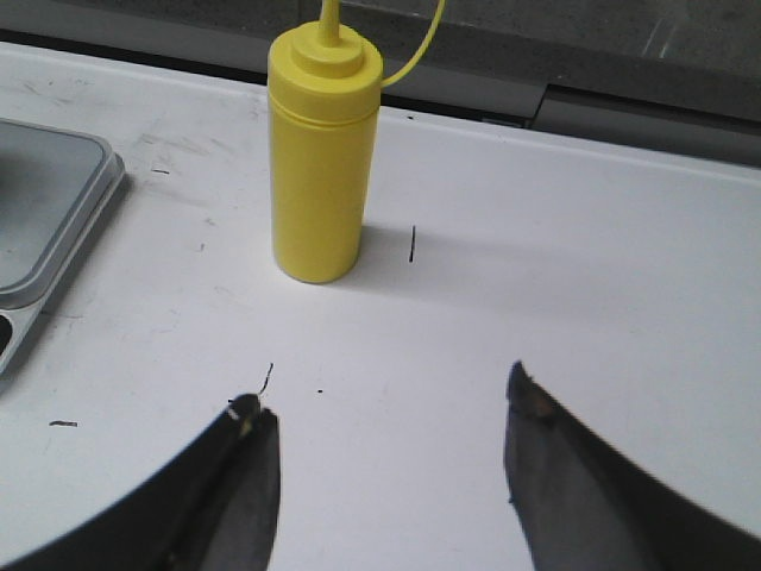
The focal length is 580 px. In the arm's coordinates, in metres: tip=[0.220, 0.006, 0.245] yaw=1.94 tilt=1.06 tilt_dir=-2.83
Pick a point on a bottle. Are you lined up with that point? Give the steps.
Bottle: at (326, 80)
Spot straight below the gripper: below the picture
Gap right in the picture ≈ -0.023 m
Gap up in the picture ≈ 0.213 m
Picture right, in the arm's axes = (cos(yaw), sin(yaw)) = (cos(1.94), sin(1.94)) = (-0.361, 0.933)
Picture up, in the arm's axes = (-sin(yaw), cos(yaw)) = (-0.933, -0.361)
Move = gap right × picture right + gap up × picture up = -0.023 × (-0.361, 0.933) + 0.213 × (-0.933, -0.361) = (-0.190, -0.098) m
Target = tip + move = (0.220, 0.006) + (-0.190, -0.098) = (0.030, -0.092) m
Distance to move = √((-0.190)² + (-0.098)²) = 0.214 m
Lined up (within 0.02 m)? 0.214 ≥ 0.02, so no
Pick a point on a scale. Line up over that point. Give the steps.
Scale: at (60, 175)
Spot straight below the gripper: below the picture
Gap right in the picture ≈ -0.204 m
Gap up in the picture ≈ 0.260 m
Picture right, in the arm's axes = (cos(yaw), sin(yaw)) = (cos(1.94), sin(1.94)) = (-0.361, 0.933)
Picture up, in the arm's axes = (-sin(yaw), cos(yaw)) = (-0.933, -0.361)
Move = gap right × picture right + gap up × picture up = -0.204 × (-0.361, 0.933) + 0.260 × (-0.933, -0.361) = (-0.169, -0.284) m
Target = tip + move = (0.220, 0.006) + (-0.169, -0.284) = (0.051, -0.278) m
Distance to move = √((-0.169)² + (-0.284)²) = 0.330 m
Lined up before moving (within 0.02 m)? 0.330 ≥ 0.02, so no
